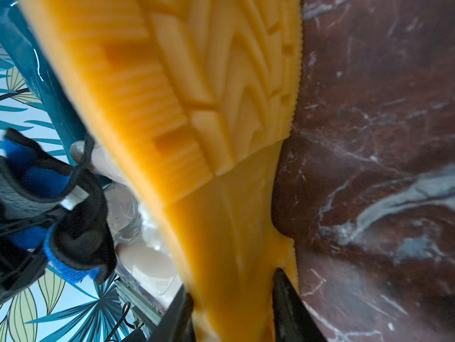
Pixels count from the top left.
Input: The cloth at x=39, y=180 closer than 20 inches to the fingertips?
Output: yep
